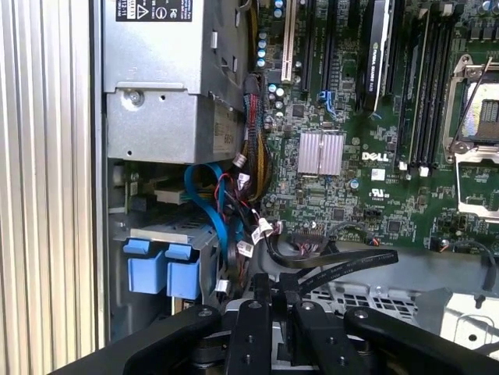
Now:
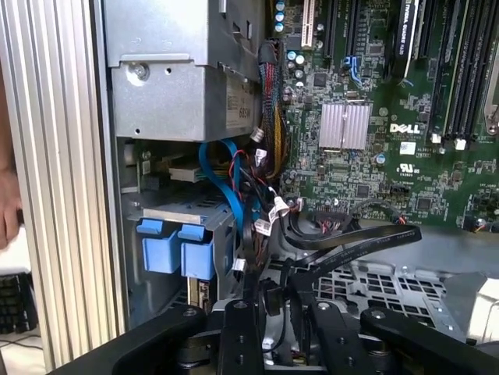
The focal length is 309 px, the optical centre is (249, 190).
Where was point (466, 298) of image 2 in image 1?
[435, 314]
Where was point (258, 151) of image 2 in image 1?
[241, 175]
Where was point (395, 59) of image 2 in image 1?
[366, 95]
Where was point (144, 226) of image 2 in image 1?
[131, 246]
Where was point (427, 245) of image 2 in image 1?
[398, 266]
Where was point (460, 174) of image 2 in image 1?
[425, 199]
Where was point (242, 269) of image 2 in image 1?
[224, 290]
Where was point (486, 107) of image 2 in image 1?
[444, 139]
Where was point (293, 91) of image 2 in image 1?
[273, 120]
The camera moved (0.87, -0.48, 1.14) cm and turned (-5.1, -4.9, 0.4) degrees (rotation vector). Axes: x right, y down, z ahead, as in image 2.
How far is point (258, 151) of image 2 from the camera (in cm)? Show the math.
In image 1: (241, 175)
Lens distortion: small
With the camera's turn undone = (241, 175) rotated by (5.1, 4.9, -0.4) degrees = (267, 147)
Parallax in x = 267 − 258 = 9 px, too small to triangulate
Depth by eye ≈ 28.5 cm
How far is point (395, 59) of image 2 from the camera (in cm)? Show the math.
In image 1: (366, 95)
Lens distortion: small
With the camera's turn undone = (366, 95) rotated by (5.1, 4.9, -0.4) degrees = (401, 59)
Parallax in x = 401 − 395 = 6 px, too small to triangulate
Depth by eye ≈ 21.4 cm
